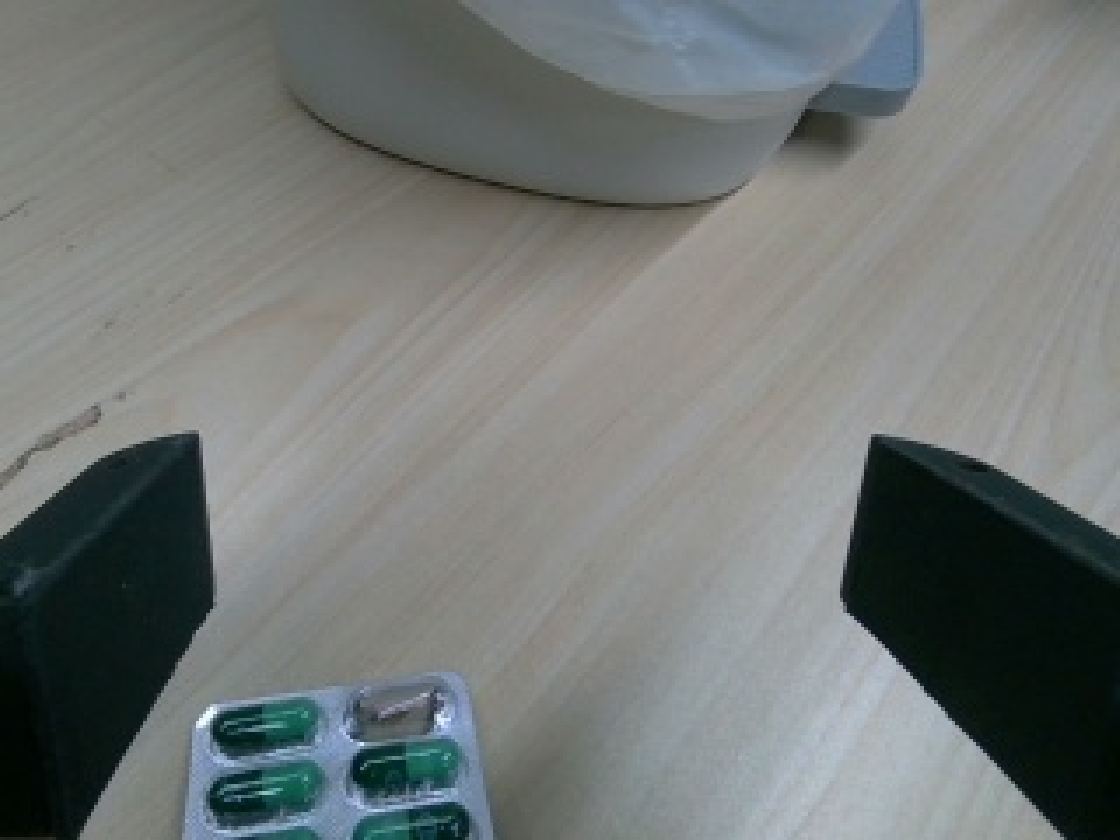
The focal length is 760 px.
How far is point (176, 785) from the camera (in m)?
0.151
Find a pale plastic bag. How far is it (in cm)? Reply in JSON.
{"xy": [722, 61], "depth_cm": 17.2}
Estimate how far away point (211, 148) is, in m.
0.248
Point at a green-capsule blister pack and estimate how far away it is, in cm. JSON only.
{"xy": [341, 761], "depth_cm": 15.0}
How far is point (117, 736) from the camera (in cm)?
7.5
